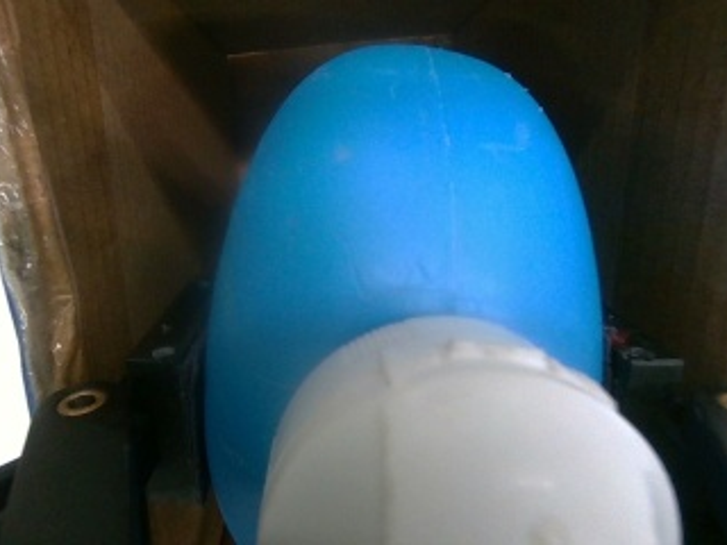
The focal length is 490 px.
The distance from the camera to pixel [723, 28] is 2.9 inches.
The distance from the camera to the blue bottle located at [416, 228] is 2.6 inches.
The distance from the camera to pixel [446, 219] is 2.6 inches.
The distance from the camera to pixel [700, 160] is 2.7 inches.
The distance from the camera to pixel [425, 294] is 2.6 inches.
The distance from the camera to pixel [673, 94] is 2.9 inches.
